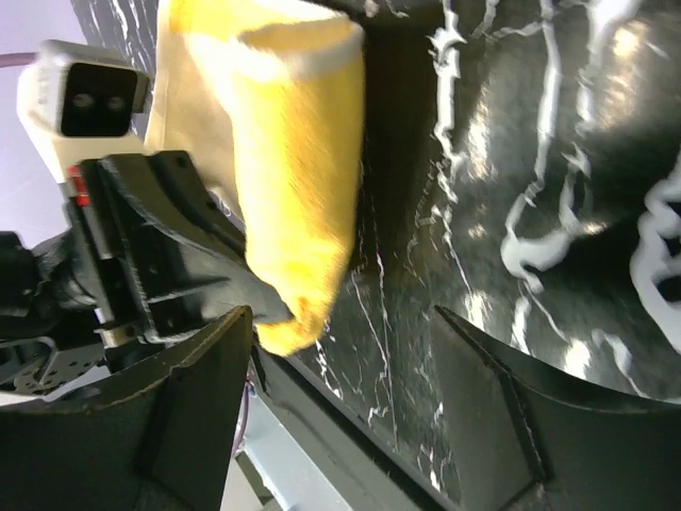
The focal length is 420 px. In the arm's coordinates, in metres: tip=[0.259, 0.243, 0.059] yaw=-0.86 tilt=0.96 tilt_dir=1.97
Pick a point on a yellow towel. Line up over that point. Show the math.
Yellow towel: at (259, 89)
Going straight down, the gripper lands at: (435, 265)
Offset right in the image ≈ -0.041 m
Offset up in the image ≈ 0.069 m
Image right, in the arm's axes = (cos(yaw), sin(yaw)) = (cos(-0.86), sin(-0.86)) = (0.652, -0.758)
Image up, in the arm's axes = (-sin(yaw), cos(yaw)) = (0.758, 0.652)
Move = offset right · image right + offset up · image up = -0.041 · (0.652, -0.758) + 0.069 · (0.758, 0.652) = (0.026, 0.076) m
Goal = tip + move = (0.259, 0.243) + (0.026, 0.076) = (0.285, 0.319) m
Length of the move = √(0.026² + 0.076²) = 0.080 m
Lined up before the move (within 0.02 m)? 0.080 ≥ 0.02, so no
